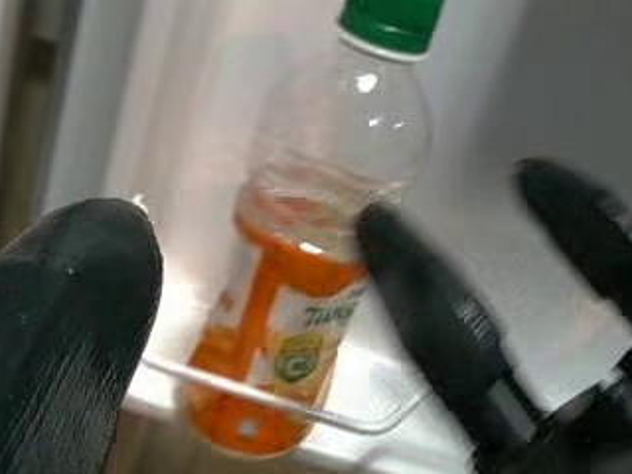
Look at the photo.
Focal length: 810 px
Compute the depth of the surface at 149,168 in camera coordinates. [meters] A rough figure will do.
That's 0.36 meters.
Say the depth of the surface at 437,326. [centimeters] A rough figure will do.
The surface at 437,326 sits about 21 centimeters away.
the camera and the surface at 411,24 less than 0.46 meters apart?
Yes.
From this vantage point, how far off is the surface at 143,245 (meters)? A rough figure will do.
Its depth is about 0.09 meters.
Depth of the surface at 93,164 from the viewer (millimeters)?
Maybe 355 millimeters.
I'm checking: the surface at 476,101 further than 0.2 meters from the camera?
Yes.
